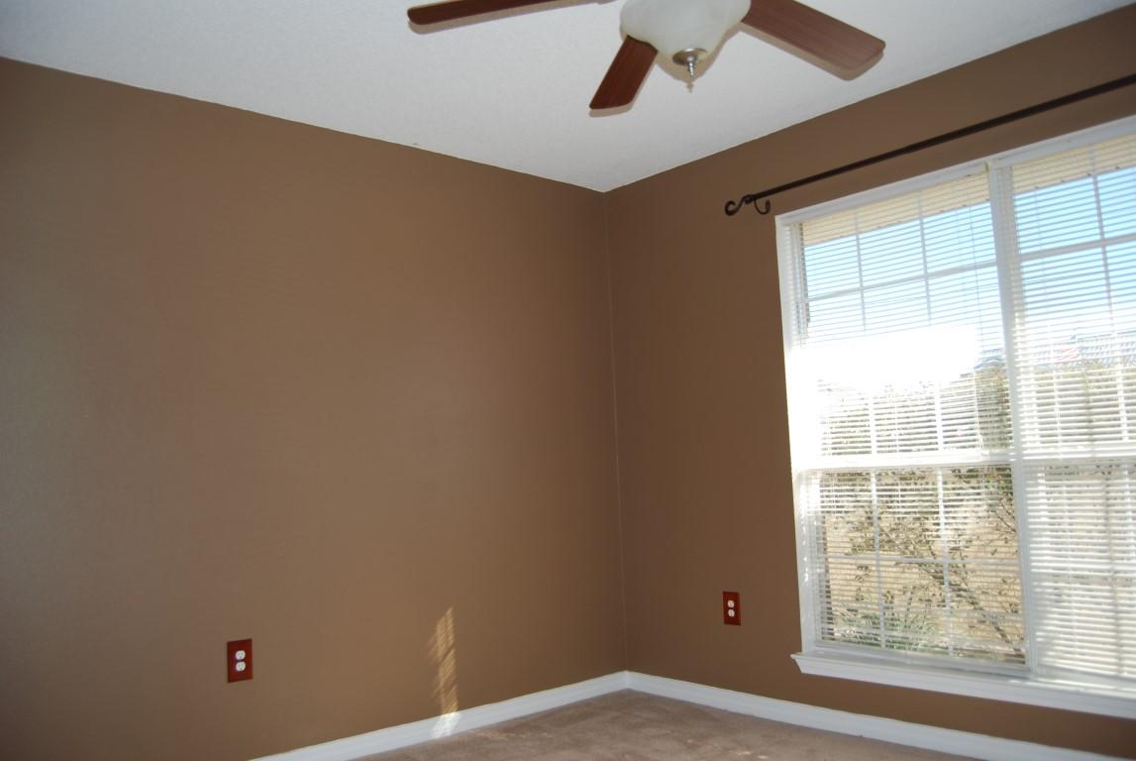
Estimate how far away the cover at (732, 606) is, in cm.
358.0
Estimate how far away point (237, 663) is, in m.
2.869
